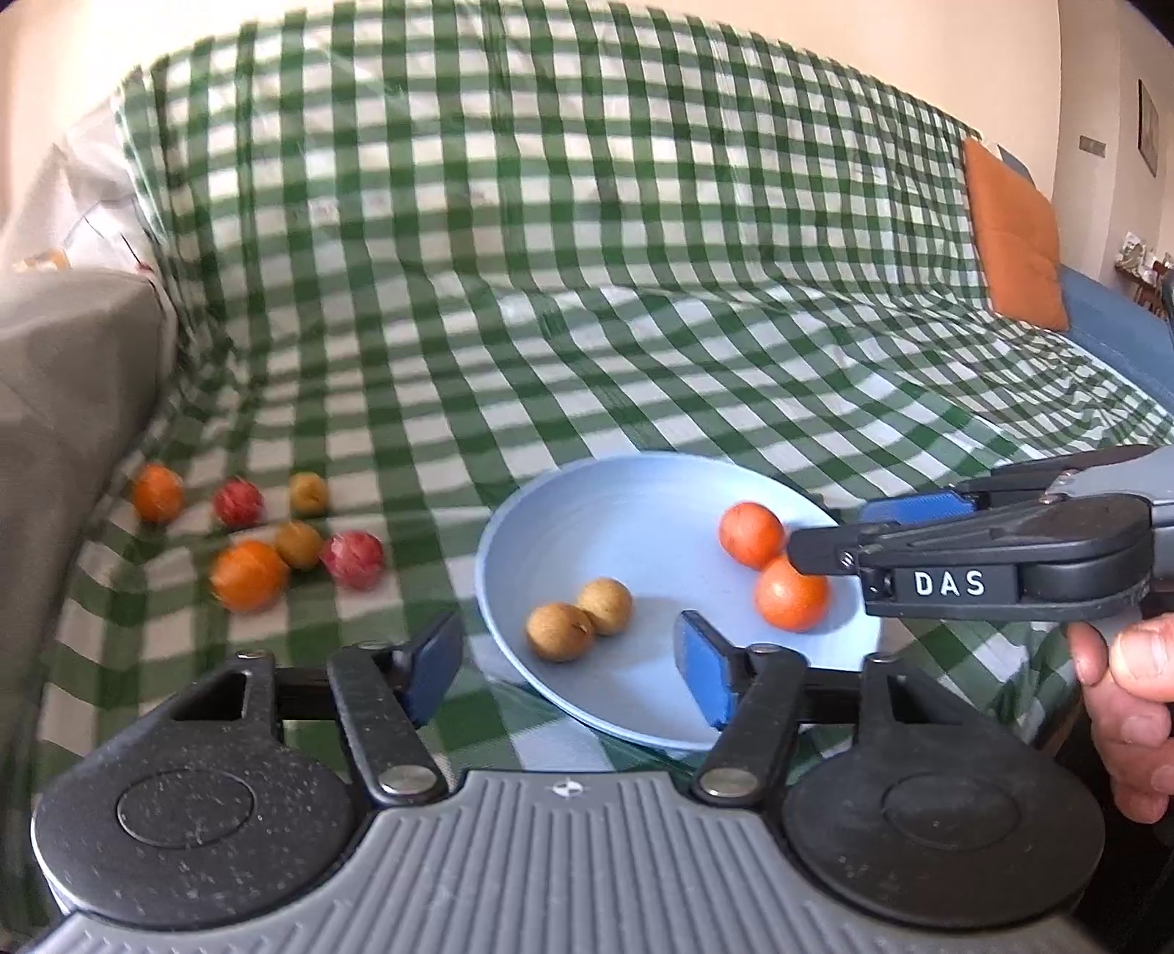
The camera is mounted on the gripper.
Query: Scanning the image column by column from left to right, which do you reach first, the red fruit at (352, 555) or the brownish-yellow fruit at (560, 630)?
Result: The red fruit.
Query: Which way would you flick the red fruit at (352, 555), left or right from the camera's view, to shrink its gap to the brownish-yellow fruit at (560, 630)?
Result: Right.
